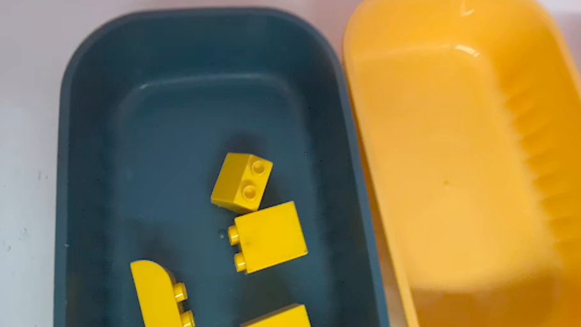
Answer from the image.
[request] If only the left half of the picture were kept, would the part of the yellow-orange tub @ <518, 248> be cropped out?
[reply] yes
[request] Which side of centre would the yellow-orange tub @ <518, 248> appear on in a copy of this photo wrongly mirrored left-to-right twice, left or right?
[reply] right
